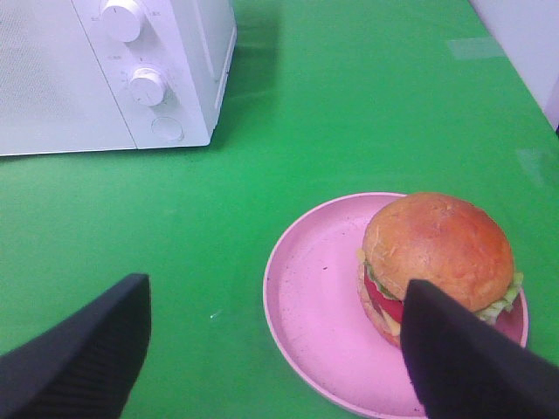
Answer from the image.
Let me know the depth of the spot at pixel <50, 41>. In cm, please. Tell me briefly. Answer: About 43.7cm.
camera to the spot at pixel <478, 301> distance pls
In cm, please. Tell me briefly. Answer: Maybe 26.8cm.
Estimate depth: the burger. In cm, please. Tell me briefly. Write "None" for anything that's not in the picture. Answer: Maybe 27.4cm.
